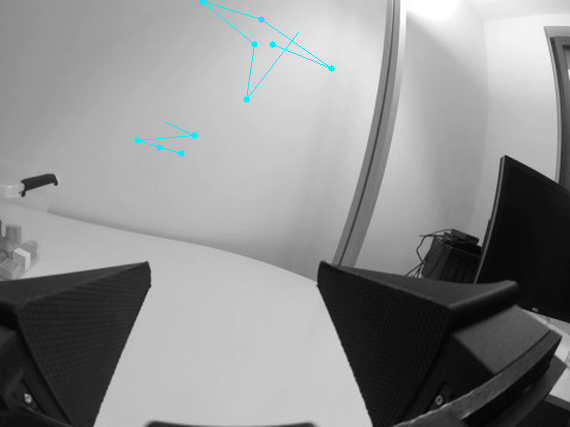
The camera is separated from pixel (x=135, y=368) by 26.1 cm.
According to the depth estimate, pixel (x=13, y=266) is 26.0 cm from the camera.
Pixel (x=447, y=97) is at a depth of 116.3 cm.
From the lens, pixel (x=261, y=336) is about 43.6 cm away.
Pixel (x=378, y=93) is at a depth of 70.9 cm.
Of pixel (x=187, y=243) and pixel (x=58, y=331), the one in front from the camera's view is pixel (x=58, y=331).
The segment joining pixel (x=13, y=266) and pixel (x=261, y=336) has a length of 44.4 cm.
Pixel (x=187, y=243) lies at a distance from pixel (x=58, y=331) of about 76.2 cm.
